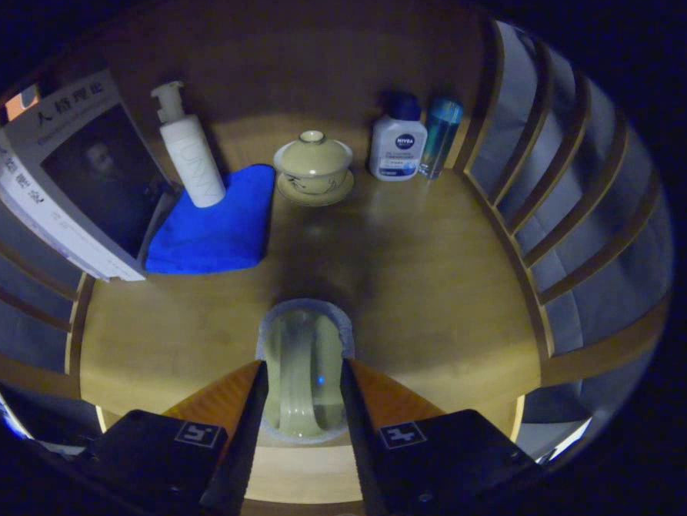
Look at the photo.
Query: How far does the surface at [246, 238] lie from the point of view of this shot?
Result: ~0.227 m
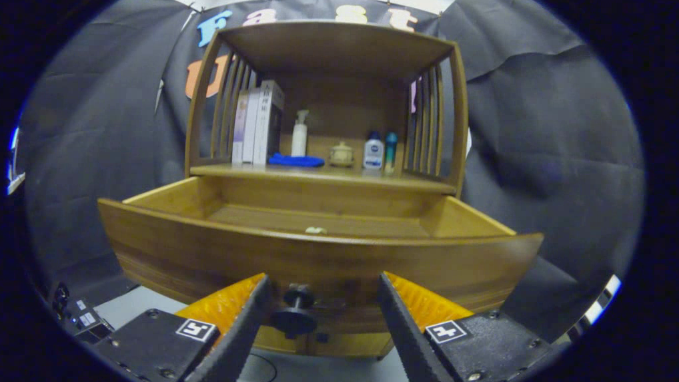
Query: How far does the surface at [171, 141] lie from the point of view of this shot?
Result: ~0.859 m
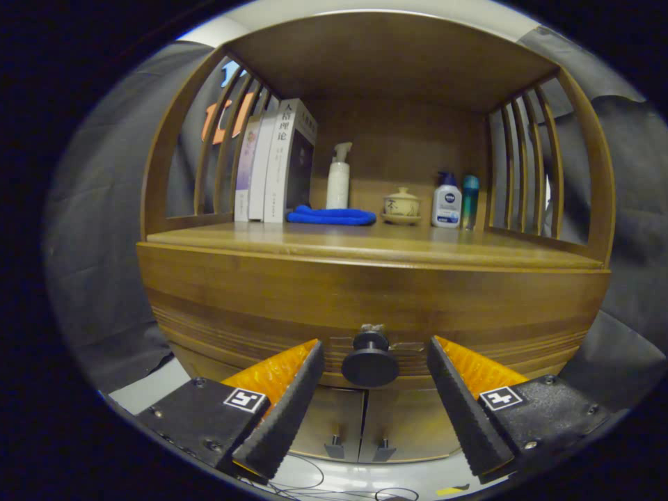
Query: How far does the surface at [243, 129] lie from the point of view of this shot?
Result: ~0.363 m
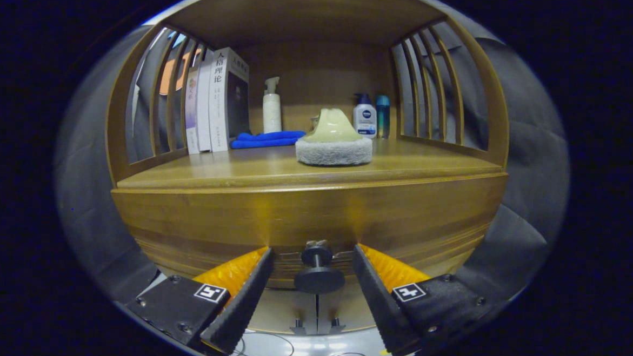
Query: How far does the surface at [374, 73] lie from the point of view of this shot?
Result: ~0.385 m
